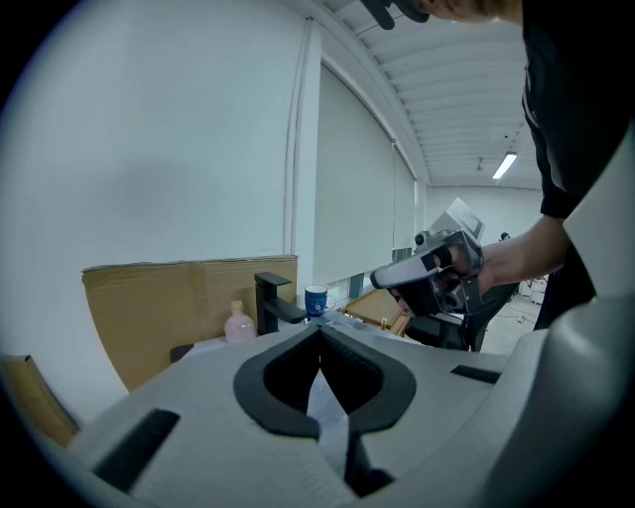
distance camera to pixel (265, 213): 463 mm.
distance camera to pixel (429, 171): 2974 mm.
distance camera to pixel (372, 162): 1383 mm.
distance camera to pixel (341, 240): 1085 mm.
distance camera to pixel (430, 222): 3177 mm.
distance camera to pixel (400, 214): 2117 mm.
